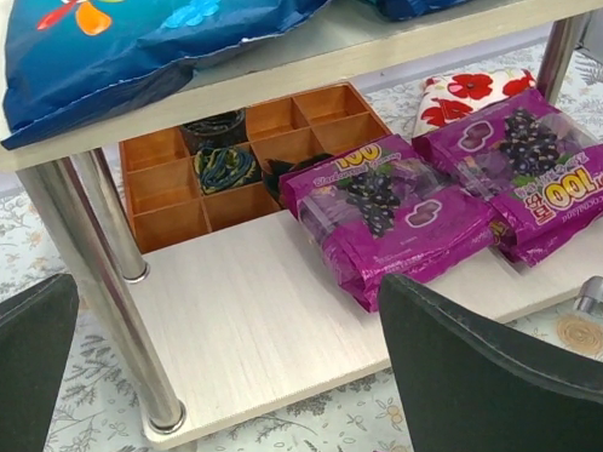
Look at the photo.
Laterally, the silver post at (52,184) lies away from the gripper tips by 0.08 m left.
Laterally, the magenta bag at (391,221) lies away from the gripper tips by 0.14 m right.
The estimated depth of the silver post at (52,184) from the camera is 0.24 m.
